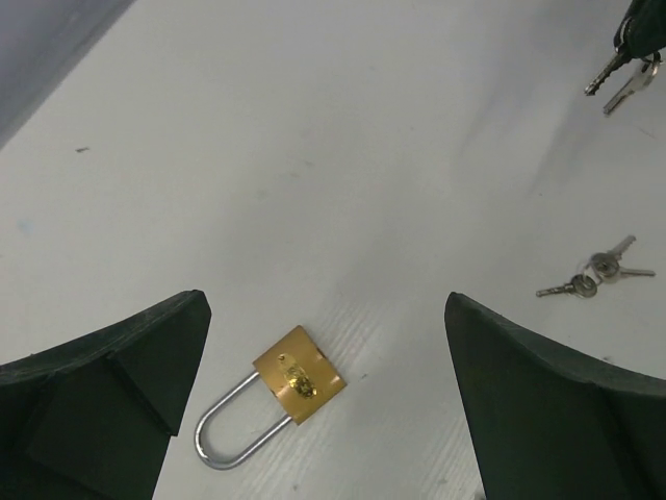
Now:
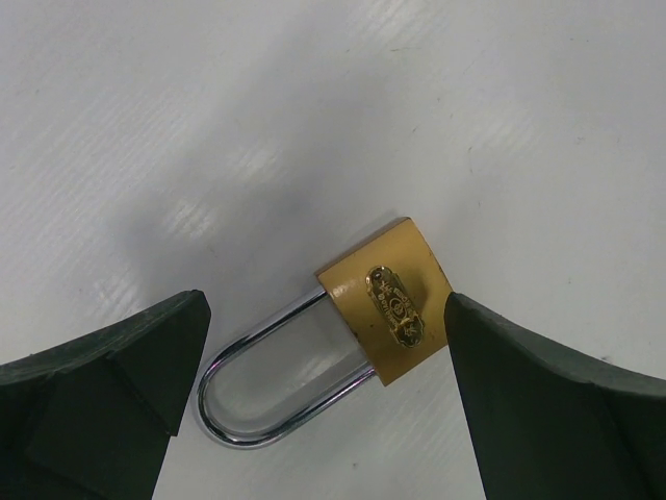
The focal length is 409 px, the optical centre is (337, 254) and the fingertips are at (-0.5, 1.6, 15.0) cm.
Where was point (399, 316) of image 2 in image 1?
[296, 379]
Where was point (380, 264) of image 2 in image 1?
[285, 351]
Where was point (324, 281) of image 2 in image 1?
[254, 365]
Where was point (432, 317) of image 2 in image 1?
[319, 380]
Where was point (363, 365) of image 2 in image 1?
[284, 415]
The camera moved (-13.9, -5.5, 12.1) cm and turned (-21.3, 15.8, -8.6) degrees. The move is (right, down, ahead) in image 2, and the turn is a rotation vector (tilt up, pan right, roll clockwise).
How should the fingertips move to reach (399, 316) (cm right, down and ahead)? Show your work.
Match in image 1: (296, 379)
Lens distortion: small
Corrected for the turn = (296, 379) rotated by (21.3, -15.8, 8.6) degrees = (171, 209)
Disparity in x = 171 - 399 = -228 px
Pixels from centre = 171 - 337 = -166 px
Depth = (focal length * move right - pixels from centre * move ahead) / disparity = (409 * (-13.9) - (-166) * 12.1) / (-228) = (-5685.1 - (-2008.6)) / (-228) = -3676.5 / (-228) = 16.1 cm
Right of the camera = (x - centre x) * depth / focal length = (399 - 337) * 16.1 / 409 = 2.4 cm
Down from the camera = (y - centre y) * depth / focal length = (316 - 254) * 16.1 / 409 = 2.4 cm
From the fingertips = (right, down, depth) - fingertips = (2.4, 2.4, 16.1) - (-0.5, 1.6, 15.0) = (2.9, 0.8, 1.1) cm
If I closed now, would that point be between the fingertips? maybe
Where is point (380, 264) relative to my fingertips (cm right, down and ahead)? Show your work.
Match in image 1: (285, 351)
Lens distortion: small
Corrected for the turn = (285, 351) rotated by (21.3, -15.8, 8.6) degrees = (160, 179)
Disparity in x = 160 - 380 = -220 px
Pixels from centre = 160 - 337 = -177 px
Depth = (focal length * move right - pixels from centre * move ahead) / disparity = (409 * (-13.9) - (-177) * 12.1) / (-220) = (-5685.1 - (-2141.7)) / (-220) = -3543.4 / (-220) = 16.1 cm
Right of the camera = (x - centre x) * depth / focal length = (380 - 337) * 16.1 / 409 = 1.7 cm
Down from the camera = (y - centre y) * depth / focal length = (264 - 254) * 16.1 / 409 = 0.4 cm
From the fingertips = (right, down, depth) - fingertips = (1.7, 0.4, 16.1) - (-0.5, 1.6, 15.0) = (2.2, -1.2, 1.1) cm
If I closed now, would that point be between the fingertips? no
